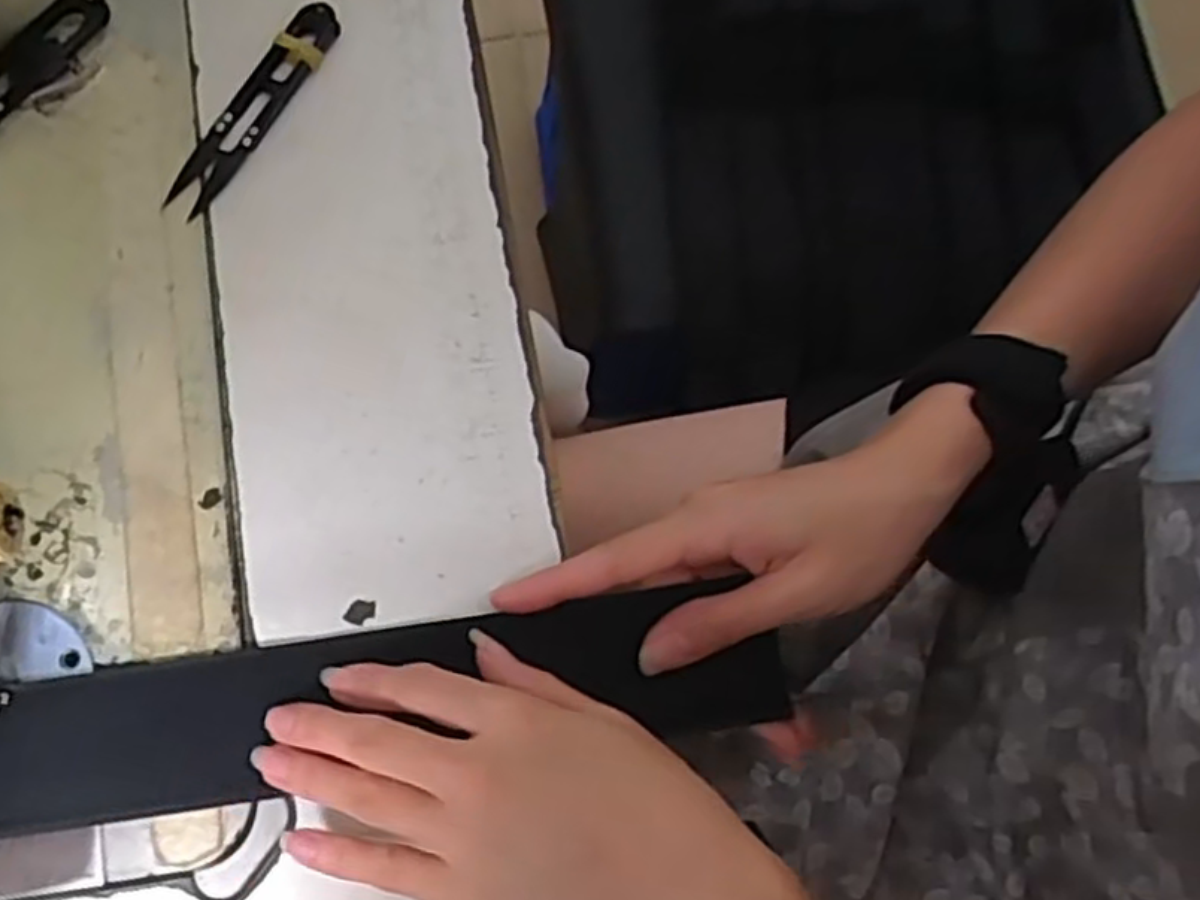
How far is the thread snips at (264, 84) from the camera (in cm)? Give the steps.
Endpoints: (325, 2), (166, 207)
Actual span ≈ 10.4 cm
Span in pixels = sqrt((325 - 166)^2 + (207 - 2)^2) = 259 px
Focal length ≈ 990 px
Distance from the camera = focal length * actual span / span in pixels = 990 * 10.4 / 259 = 39.8 cm
